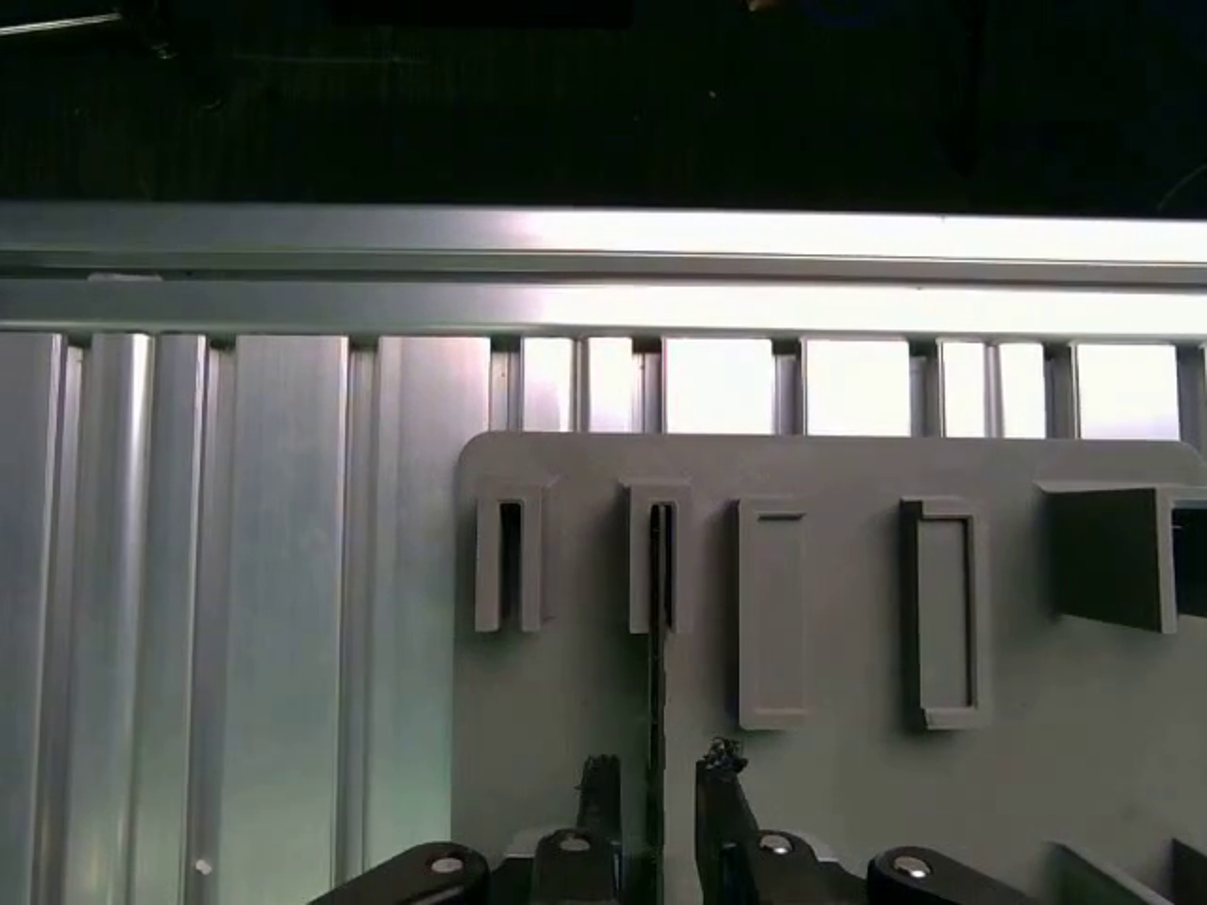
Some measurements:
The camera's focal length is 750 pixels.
Check the length of the grey holder block at (945, 532). Answer in centimetres. Just the number. -> 5.8
Where along the depth axis is the grey holder plate, counting from the camera? Answer in centimetres. Just the number. -> 20.1
Report the depth value at the grey holder block at (945, 532). Answer in centimetres. Just the number. -> 19.4
Not the pixel distance, the real one: how far is the grey holder plate at (874, 589) from the grey holder block at (945, 532)? Answer in centimetres. Just the number. -> 2.4
